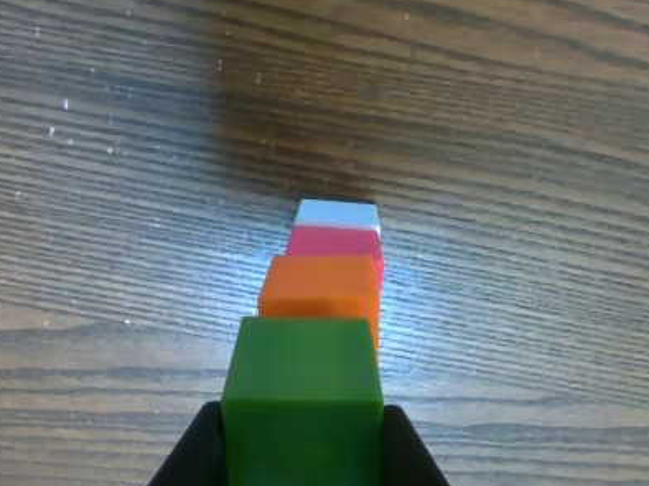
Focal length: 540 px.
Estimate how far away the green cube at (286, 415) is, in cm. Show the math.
Actual size ~ 2.5 cm
Opposite edges: (224, 415), (381, 415)
Apparent size = 381 - 224 = 157 px
Depth = focal length * actual size / apparent size = 540 * 2.5 / 157 = 8.6 cm
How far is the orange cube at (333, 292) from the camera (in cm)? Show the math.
Actual size ~ 2.8 cm
Opposite edges: (269, 268), (379, 309)
Apparent size = sqrt((379 - 269)**2 + (309 - 268)**2) = 117 px
Depth = focal length * actual size / apparent size = 540 * 2.8 / 117 = 12.9 cm
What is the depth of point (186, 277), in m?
0.20
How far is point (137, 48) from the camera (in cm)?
17.1
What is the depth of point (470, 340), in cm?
19.9
